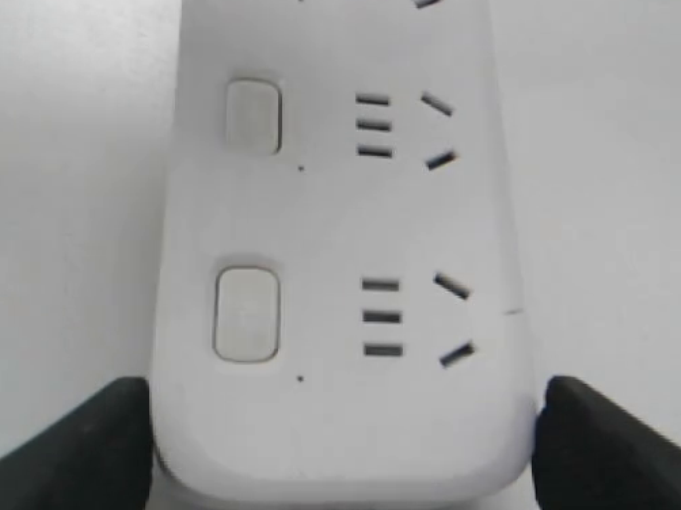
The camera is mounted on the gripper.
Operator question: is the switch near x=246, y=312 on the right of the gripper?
Nope
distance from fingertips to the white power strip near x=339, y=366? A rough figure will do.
Roughly 2 centimetres
